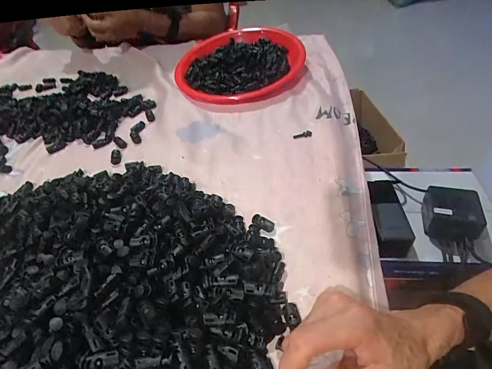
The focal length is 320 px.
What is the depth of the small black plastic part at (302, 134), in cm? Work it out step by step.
Edge pixels: (292, 136), (312, 133)
Actual span: about 3.2 cm
Span in the image = sqrt((312 - 292)^2 + (136 - 133)^2) = 20 px
Distance from the camera = focal length * actual span / span in the image = 320 * 3.2 / 20 = 51.2 cm
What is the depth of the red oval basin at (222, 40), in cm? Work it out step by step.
Edge pixels: (174, 76), (306, 57)
Actual span: about 29.3 cm
Span in the image = sqrt((306 - 174)^2 + (76 - 57)^2) = 133 px
Distance from the camera = focal length * actual span / span in the image = 320 * 29.3 / 133 = 70.5 cm
